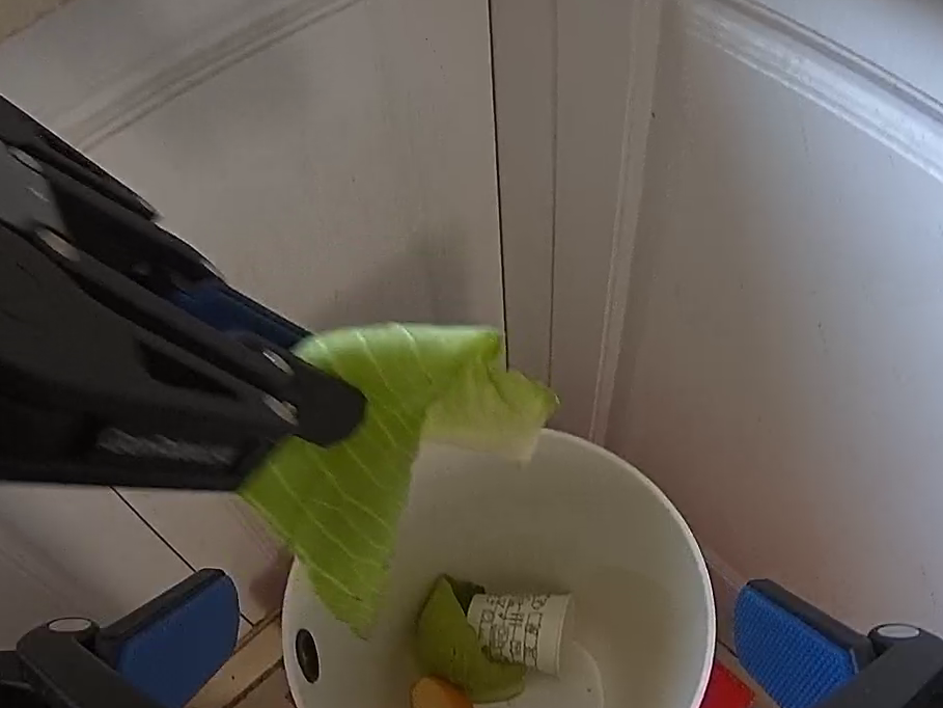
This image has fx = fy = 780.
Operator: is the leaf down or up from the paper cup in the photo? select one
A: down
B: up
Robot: B: up
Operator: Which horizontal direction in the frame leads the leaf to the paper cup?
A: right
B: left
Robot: A: right
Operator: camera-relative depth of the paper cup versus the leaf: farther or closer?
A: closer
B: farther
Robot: B: farther
